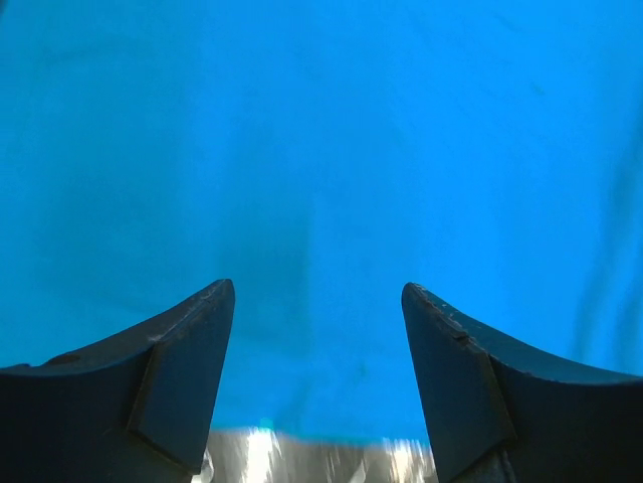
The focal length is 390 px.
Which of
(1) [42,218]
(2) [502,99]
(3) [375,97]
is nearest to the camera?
(1) [42,218]

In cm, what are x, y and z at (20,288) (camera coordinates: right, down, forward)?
(-15.7, 2.2, 20.2)

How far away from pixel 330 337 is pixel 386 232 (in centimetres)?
7.9

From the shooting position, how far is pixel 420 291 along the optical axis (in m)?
0.136

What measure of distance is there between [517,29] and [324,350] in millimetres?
297

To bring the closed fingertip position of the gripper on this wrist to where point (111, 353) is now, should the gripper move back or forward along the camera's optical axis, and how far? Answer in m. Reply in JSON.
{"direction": "back", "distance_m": 0.069}

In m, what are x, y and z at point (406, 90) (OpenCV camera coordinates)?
(0.060, -0.111, 0.280)

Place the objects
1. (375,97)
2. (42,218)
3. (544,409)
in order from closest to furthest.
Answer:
(544,409), (42,218), (375,97)

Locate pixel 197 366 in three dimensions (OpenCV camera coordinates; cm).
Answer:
(-3.5, 3.4, 10.9)

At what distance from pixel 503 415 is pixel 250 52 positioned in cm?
24.9

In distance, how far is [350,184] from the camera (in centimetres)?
26.1

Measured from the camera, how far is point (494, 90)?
0.304 m

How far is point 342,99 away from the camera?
0.869ft

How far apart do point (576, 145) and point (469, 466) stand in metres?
0.326

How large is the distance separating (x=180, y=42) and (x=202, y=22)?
0.020 m

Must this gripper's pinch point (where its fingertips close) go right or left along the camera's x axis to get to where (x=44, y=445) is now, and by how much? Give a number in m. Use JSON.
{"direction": "left", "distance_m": 0.038}

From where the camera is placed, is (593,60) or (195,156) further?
(593,60)

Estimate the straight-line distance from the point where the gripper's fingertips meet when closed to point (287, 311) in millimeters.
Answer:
97

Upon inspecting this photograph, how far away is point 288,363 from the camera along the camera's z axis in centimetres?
24.0

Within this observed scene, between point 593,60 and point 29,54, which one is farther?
point 593,60

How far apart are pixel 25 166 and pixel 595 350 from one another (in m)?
0.409

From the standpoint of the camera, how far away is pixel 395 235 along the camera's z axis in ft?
0.878

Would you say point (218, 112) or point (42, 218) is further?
point (218, 112)

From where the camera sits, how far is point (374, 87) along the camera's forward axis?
0.273 meters

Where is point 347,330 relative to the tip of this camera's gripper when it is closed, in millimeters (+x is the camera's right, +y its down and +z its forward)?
(17, 36, 103)

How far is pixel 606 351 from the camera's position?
0.311m

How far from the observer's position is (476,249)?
0.940 ft
